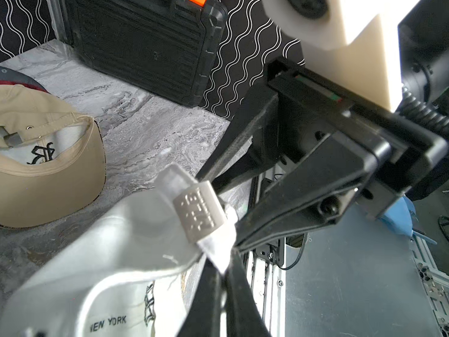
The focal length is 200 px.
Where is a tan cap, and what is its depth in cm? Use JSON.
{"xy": [23, 194], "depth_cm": 32.9}
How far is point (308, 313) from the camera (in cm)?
40.9
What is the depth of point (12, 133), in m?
0.34
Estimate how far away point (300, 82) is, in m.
0.12
